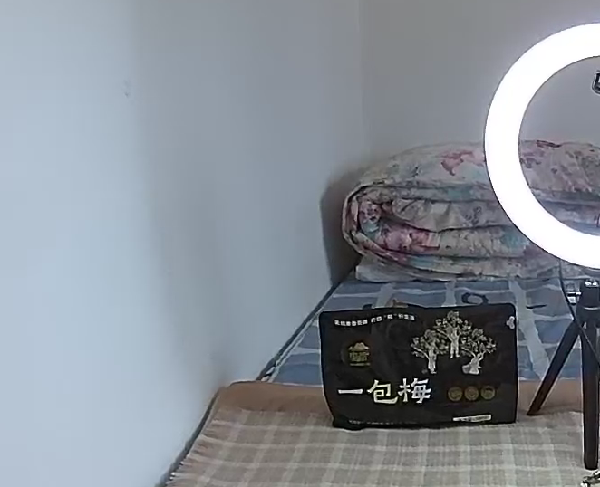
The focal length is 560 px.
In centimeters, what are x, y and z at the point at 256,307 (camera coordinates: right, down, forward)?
(-7.5, 10.5, 94.4)

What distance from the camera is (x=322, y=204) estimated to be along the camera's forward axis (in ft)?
4.42

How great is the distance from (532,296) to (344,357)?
2.119 ft

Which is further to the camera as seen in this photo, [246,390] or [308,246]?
[308,246]

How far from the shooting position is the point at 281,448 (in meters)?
0.63

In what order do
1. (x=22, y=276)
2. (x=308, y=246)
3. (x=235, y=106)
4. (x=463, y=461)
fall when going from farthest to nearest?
(x=308, y=246)
(x=235, y=106)
(x=463, y=461)
(x=22, y=276)

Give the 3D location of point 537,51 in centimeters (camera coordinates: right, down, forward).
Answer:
(21.0, -19.3, 48.0)

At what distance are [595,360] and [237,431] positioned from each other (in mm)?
447

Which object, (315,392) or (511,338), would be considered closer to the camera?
(511,338)

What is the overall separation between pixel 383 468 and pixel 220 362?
319 millimetres

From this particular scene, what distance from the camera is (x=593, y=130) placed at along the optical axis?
61.93 inches

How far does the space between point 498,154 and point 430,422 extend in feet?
1.06

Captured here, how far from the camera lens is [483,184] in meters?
1.23

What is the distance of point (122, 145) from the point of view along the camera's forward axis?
597 millimetres

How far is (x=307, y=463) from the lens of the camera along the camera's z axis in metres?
0.59

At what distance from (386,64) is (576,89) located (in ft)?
1.98

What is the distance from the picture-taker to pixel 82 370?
51.1 cm

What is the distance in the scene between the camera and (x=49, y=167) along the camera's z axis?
48.4 cm

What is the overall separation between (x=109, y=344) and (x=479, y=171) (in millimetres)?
945

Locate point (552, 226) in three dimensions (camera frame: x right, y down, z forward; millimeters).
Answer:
(251, -23, 525)

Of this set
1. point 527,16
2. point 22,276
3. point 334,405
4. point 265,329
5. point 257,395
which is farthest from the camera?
point 527,16

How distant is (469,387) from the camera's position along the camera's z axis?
2.025ft

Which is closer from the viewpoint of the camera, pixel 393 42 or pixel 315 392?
pixel 315 392
